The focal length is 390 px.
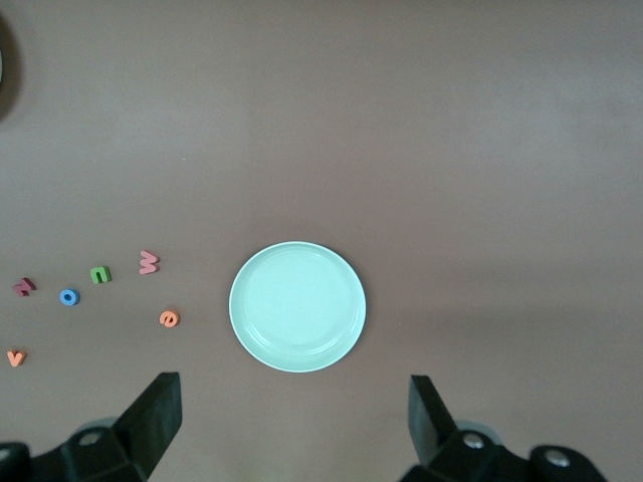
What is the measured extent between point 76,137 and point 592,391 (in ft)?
2.823

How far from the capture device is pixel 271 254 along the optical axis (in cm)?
56.5

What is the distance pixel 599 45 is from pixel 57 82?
0.746 metres

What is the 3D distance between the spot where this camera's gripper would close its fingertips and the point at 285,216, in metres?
0.416

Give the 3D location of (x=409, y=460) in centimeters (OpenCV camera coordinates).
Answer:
(13.8, 35.2, 62.3)

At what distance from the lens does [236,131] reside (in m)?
0.547

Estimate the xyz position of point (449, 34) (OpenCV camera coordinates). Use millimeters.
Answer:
(169, -281, 520)

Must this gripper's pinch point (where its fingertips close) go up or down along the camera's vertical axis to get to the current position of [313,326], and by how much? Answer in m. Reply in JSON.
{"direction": "down", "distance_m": 0.067}

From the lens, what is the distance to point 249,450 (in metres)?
0.629

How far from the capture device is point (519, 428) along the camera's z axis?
1.997ft

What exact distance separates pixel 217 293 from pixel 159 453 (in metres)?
0.473

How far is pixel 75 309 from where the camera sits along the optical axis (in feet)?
1.956

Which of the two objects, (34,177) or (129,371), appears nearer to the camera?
(34,177)

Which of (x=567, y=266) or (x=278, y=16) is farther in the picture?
(x=567, y=266)

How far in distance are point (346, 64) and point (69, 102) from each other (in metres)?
0.393

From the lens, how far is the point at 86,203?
1.867ft

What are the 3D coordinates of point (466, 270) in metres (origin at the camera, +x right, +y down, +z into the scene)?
(0.210, 0.041, 0.572)

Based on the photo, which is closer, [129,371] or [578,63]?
[578,63]

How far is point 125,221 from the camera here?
1.877ft

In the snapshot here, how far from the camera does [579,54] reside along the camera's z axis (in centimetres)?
52.0

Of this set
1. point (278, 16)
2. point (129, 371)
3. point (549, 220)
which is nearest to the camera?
point (278, 16)

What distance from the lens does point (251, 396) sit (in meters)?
0.613

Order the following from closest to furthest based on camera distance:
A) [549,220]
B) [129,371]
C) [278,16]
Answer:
[278,16] < [549,220] < [129,371]

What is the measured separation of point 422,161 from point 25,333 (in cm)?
66.2

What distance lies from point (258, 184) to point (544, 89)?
416 millimetres

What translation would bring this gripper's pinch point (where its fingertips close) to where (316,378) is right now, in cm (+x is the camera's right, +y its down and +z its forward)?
(0.0, 15.2, 44.1)

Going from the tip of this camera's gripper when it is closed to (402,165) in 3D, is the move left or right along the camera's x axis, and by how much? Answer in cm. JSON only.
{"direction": "right", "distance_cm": 12.1}
